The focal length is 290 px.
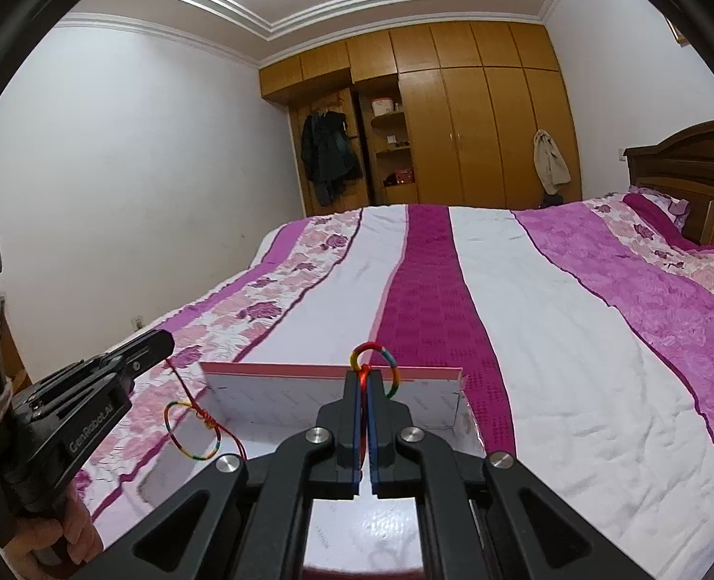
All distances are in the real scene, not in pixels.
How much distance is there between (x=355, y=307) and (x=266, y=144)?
104.89 inches

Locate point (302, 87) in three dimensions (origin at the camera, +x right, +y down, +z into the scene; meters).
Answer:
(-0.560, -2.102, 2.418)

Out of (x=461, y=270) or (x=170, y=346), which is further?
(x=461, y=270)

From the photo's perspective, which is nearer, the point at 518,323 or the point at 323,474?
the point at 323,474

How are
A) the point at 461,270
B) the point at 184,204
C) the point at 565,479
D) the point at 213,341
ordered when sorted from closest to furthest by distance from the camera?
the point at 565,479 → the point at 213,341 → the point at 461,270 → the point at 184,204

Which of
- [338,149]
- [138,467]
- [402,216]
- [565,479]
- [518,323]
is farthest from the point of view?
[338,149]

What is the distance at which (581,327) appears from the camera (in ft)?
1.142

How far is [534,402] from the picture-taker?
249 mm

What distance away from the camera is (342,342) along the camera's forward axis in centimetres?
44.6

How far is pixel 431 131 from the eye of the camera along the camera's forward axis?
7.062 feet

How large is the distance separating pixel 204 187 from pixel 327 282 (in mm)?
1698

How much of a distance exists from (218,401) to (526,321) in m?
0.456

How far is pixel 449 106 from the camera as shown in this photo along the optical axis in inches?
79.67

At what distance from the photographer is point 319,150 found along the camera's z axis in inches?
107.13

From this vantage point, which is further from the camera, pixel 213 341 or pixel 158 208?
pixel 158 208

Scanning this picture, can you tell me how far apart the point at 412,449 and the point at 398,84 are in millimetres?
3042

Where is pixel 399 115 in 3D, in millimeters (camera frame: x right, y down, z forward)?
(394, -1678, 2395)

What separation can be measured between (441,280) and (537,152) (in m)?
2.151

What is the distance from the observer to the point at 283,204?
2.867 metres

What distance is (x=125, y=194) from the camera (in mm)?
1230

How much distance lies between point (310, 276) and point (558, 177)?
2.315 meters

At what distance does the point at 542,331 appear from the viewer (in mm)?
371

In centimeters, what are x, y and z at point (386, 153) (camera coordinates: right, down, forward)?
(29.3, -139.8, 271.5)
